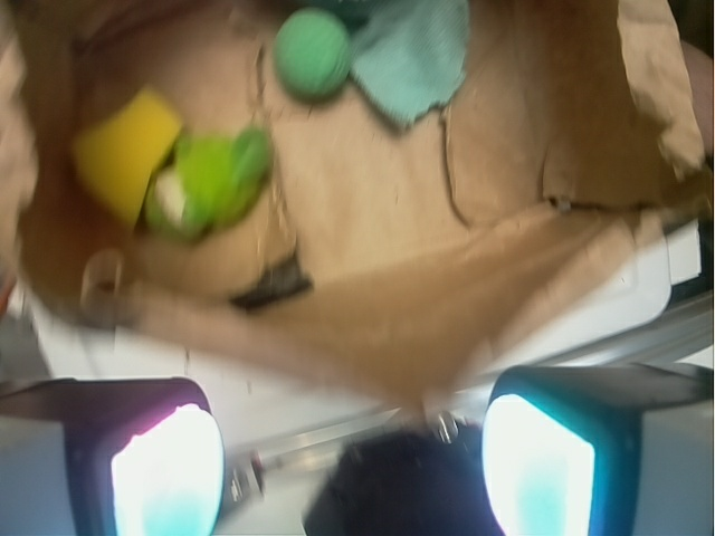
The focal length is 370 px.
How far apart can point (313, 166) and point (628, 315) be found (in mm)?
222

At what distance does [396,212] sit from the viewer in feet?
0.71

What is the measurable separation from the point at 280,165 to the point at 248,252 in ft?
0.18

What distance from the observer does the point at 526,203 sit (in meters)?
0.22

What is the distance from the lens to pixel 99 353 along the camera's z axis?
217 mm

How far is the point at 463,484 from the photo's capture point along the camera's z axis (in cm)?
21.6

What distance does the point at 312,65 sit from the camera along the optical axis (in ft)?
0.61

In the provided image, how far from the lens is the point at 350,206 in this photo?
0.21 meters

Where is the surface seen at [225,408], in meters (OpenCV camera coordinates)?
(-0.070, 0.082, 0.221)

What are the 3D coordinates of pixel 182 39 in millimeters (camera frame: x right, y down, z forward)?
(-86, -128, 193)

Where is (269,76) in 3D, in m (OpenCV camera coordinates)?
(-0.040, -0.112, 0.206)

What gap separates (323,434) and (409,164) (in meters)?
0.17

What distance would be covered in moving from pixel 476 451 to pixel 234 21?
11.33 inches

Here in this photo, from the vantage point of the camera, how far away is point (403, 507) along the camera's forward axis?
21.7 centimetres

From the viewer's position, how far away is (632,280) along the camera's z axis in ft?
0.75

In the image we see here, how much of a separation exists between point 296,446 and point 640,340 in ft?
0.77

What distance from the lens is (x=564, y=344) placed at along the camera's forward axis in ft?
0.74

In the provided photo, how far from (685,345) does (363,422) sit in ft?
0.74
